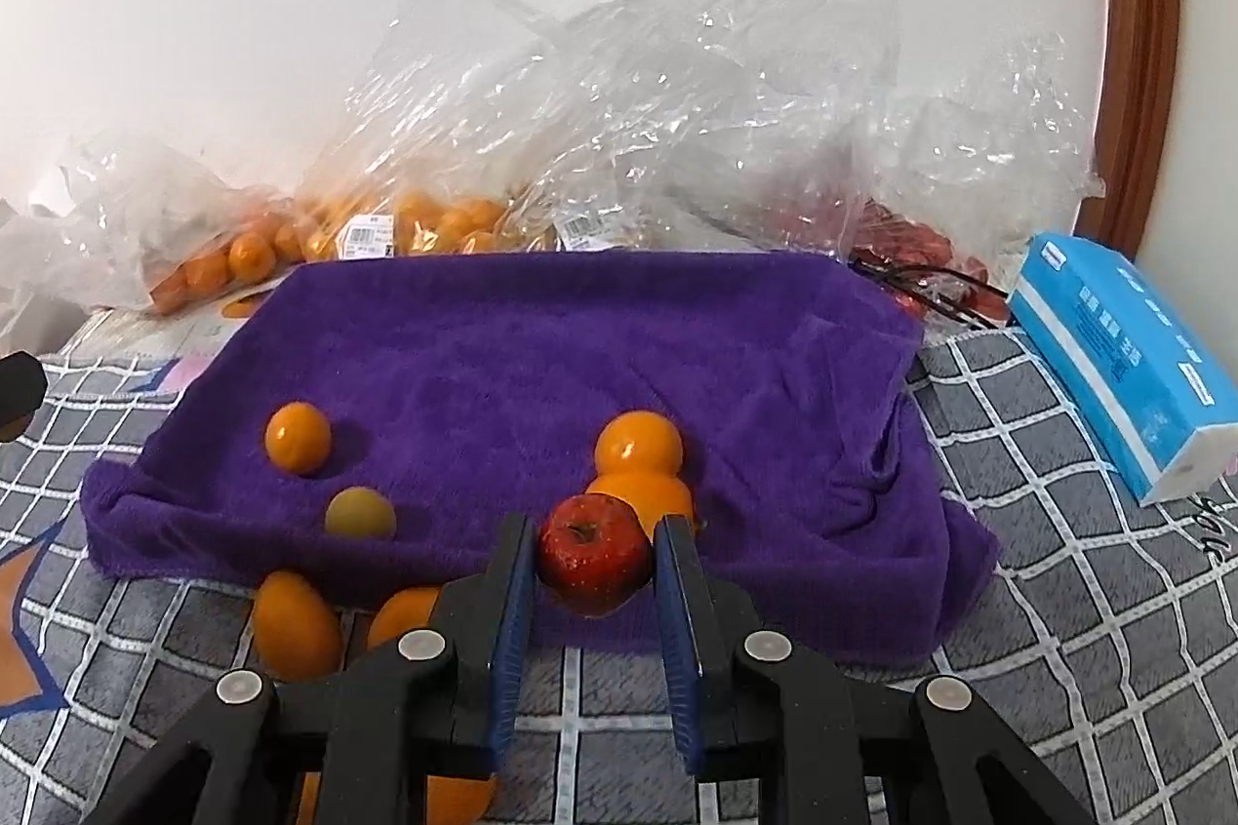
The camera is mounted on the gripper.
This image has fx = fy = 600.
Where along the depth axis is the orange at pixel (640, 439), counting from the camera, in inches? 8.6 in
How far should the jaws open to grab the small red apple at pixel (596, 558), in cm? 2.1 cm
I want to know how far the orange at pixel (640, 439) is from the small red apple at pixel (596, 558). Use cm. 11.4 cm
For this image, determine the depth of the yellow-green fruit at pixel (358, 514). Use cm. 20.7 cm
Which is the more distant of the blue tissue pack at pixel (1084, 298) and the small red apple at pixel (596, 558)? the blue tissue pack
